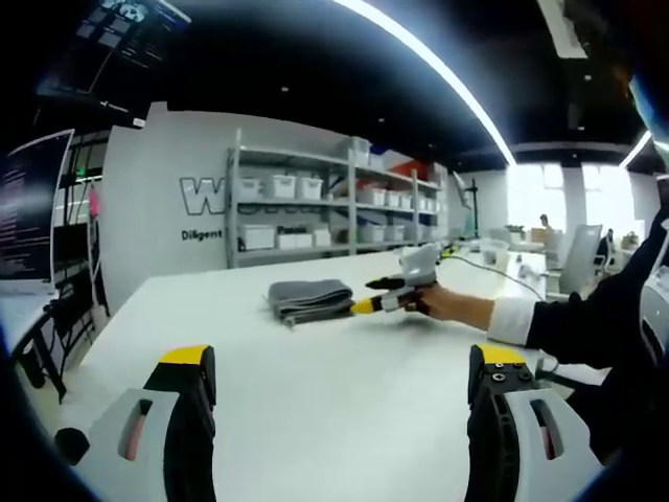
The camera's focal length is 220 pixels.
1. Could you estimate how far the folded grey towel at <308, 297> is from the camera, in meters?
about 0.458 m
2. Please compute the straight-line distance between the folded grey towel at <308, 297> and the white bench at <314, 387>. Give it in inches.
about 9.0 in
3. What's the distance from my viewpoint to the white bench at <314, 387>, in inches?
about 9.6 in
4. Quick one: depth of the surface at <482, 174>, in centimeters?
about 478.9 cm
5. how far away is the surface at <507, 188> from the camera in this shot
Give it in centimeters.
about 429.9 cm
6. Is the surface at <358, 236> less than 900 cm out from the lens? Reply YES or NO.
YES
